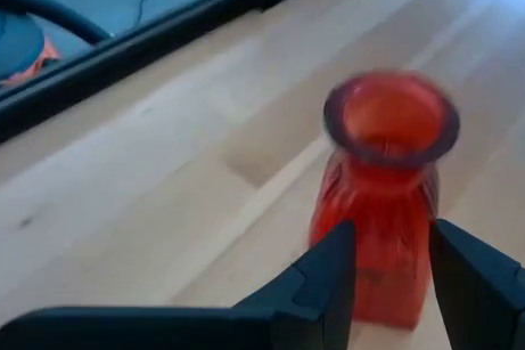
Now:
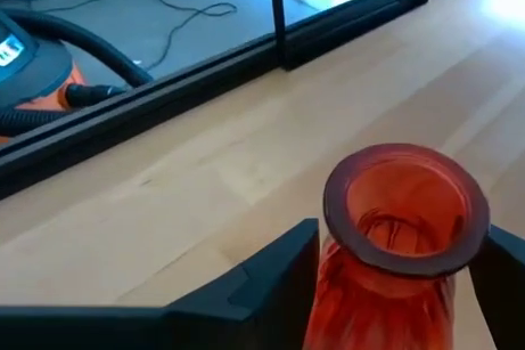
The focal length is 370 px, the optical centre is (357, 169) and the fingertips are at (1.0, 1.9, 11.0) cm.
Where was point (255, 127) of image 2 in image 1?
[235, 61]
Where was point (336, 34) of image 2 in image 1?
out of view
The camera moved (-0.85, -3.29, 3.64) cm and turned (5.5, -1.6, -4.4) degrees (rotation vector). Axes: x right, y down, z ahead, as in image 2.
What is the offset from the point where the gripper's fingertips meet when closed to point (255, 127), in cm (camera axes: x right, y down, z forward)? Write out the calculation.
Same point in image 1: (235, 61)
Lens distortion: small
Corrected for the turn = (235, 61) rotated by (-5.5, 1.6, 4.4) degrees = (256, 91)
Parallax in y = 91 - 127 = -36 px
Pixels from centre = 91 - 169 = -78 px
Depth = (focal length * move down - pixels from centre * move ahead) / parallax = (370 * (-3.29) - (-78) * 3.64) / (-36) = (-1217.3 - (-283.92)) / (-36) = -933.38 / (-36) = 25.9 cm
Right of the camera = (x - centre x) * depth / focal length = (255 - 357) * 25.9 / 370 = -7.1 cm
Down from the camera = (y - centre y) * depth / focal length = (127 - 169) * 25.9 / 370 = -2.9 cm
From the fingertips = (right, down, depth) - fingertips = (-7.1, -2.9, 25.9) - (1.0, 1.9, 11.0) = (-8.1, -4.8, 14.9) cm
Between the fingers? no
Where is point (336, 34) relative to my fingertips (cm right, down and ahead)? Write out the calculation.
Same point in image 1: out of view, so can't triangulate
Depth ≈ 33.0 cm
Right of the camera = (x - centre x) * depth / focal length = (336 - 357) * 33.0 / 370 = -1.9 cm
Down from the camera = (y - centre y) * depth / focal length = (34 - 169) * 33.0 / 370 = -12.0 cm
From the fingertips = (right, down, depth) - fingertips = (-1.9, -12.0, 33.0) - (1.0, 1.9, 11.0) = (-2.9, -13.9, 22.0) cm
Between the fingers? no
